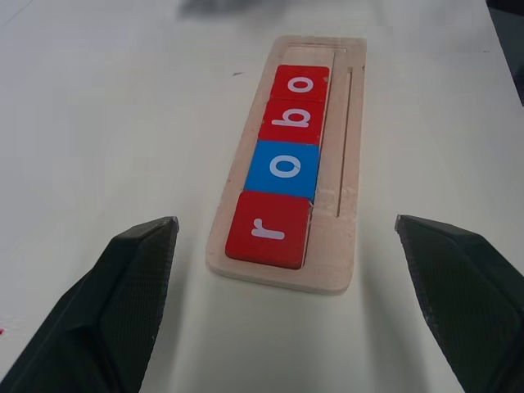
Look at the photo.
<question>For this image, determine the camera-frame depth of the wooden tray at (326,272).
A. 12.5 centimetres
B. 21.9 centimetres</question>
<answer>A. 12.5 centimetres</answer>
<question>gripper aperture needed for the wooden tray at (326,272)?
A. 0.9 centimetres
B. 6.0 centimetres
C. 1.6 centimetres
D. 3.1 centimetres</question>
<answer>B. 6.0 centimetres</answer>
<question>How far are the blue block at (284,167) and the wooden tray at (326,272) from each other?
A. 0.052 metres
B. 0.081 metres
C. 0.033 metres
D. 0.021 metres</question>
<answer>A. 0.052 metres</answer>
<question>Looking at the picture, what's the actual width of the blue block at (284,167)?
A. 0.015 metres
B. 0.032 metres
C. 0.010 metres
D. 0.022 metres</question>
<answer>B. 0.032 metres</answer>
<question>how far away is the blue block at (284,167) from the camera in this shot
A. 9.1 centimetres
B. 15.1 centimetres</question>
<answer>B. 15.1 centimetres</answer>
